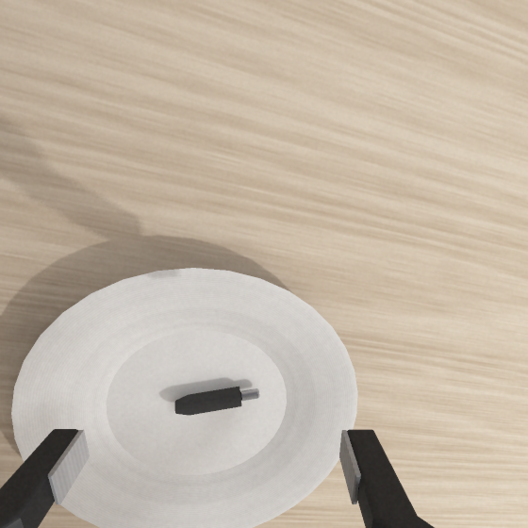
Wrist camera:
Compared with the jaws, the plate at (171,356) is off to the left.
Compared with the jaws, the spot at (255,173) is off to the right.
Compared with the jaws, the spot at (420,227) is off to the right.
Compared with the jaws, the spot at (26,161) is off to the left.
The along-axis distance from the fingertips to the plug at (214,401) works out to 5.9 centimeters.
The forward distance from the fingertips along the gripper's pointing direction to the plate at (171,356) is 6.6 centimeters.
